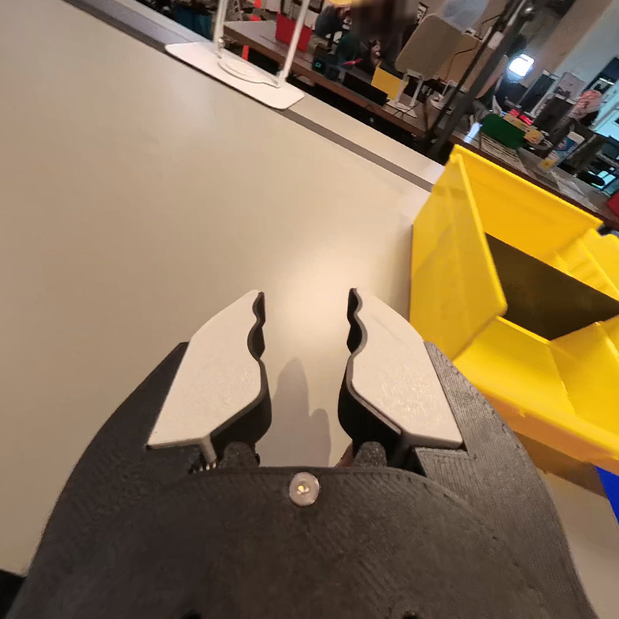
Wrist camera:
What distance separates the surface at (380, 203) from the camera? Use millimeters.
~390 millimeters
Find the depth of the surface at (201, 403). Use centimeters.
~7.1 centimeters
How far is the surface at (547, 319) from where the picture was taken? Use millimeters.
~289 millimeters
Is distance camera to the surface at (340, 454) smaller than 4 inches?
no
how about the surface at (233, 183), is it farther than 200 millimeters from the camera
yes
